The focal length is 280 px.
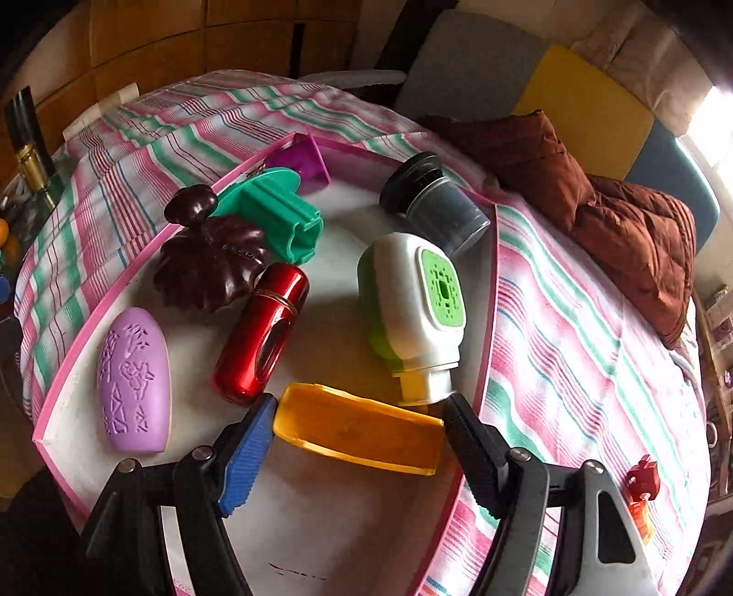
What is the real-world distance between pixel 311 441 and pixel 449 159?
0.331m

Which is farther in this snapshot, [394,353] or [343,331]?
[343,331]

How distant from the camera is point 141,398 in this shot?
9.0cm

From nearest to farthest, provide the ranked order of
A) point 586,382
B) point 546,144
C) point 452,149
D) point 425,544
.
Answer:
point 425,544
point 586,382
point 546,144
point 452,149

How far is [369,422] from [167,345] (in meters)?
0.114

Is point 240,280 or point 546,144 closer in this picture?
point 240,280

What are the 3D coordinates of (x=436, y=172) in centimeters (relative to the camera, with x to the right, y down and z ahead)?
(5.1, -9.9, 16.5)

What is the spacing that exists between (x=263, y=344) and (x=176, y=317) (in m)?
0.067

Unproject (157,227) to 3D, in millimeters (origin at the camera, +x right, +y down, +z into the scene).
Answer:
(-160, -73, 171)

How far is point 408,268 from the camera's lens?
4.37 inches

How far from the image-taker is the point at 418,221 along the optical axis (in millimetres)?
178

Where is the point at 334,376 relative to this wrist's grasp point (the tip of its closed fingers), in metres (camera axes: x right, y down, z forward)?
(-0.014, -0.008, 0.008)

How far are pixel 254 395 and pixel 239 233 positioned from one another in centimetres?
8.0

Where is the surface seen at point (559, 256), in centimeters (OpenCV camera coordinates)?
(21.3, -6.8, 24.2)

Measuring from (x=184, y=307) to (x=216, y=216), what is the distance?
56 millimetres

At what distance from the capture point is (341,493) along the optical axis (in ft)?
0.360

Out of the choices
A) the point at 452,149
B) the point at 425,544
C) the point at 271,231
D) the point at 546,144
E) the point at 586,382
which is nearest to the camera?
the point at 425,544

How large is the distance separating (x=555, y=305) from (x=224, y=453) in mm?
257

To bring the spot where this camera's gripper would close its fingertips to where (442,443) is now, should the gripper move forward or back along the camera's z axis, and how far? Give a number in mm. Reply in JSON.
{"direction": "back", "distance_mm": 23}

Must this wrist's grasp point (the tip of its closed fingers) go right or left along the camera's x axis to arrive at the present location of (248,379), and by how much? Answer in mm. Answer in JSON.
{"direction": "left", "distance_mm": 47}

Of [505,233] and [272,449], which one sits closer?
[272,449]

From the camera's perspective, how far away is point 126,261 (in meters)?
0.143

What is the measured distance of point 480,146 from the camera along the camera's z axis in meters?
0.280

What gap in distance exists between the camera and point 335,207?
0.657 feet

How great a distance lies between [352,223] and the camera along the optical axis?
194 mm

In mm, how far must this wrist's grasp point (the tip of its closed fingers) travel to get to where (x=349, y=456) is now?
35

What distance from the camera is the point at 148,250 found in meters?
0.123
